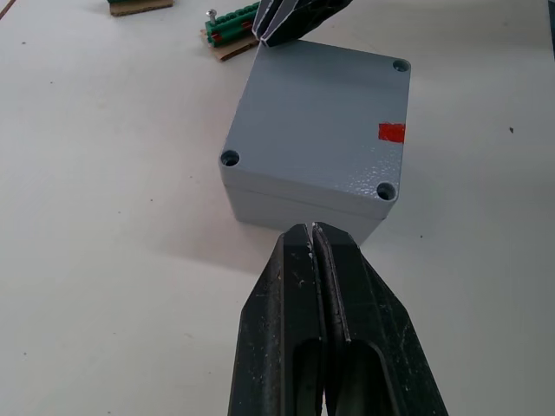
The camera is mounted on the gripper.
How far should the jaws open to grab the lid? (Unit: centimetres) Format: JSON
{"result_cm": 7.0}
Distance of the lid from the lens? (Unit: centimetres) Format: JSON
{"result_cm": 14.1}
